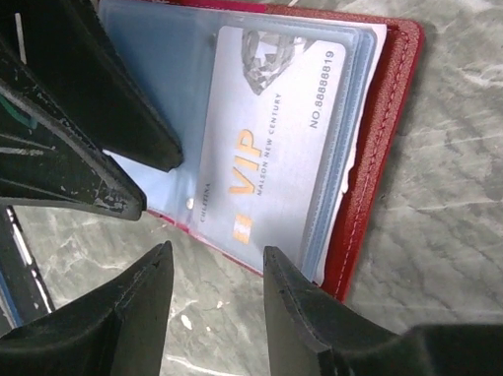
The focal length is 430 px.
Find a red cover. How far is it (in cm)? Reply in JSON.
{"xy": [406, 34], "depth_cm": 12.9}
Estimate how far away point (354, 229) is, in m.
0.15
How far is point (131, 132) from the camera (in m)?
0.19
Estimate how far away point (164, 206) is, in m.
0.21
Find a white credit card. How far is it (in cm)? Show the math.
Pixel: (278, 69)
Edges: (247, 265), (283, 35)
Size in the image = sqrt((283 - 247)^2 + (265 - 35)^2) = 233 px
Physical size ≈ 8.9 cm
Distance = focal length * physical size / size in the image = 430 * 8.9 / 233 = 16.4 cm
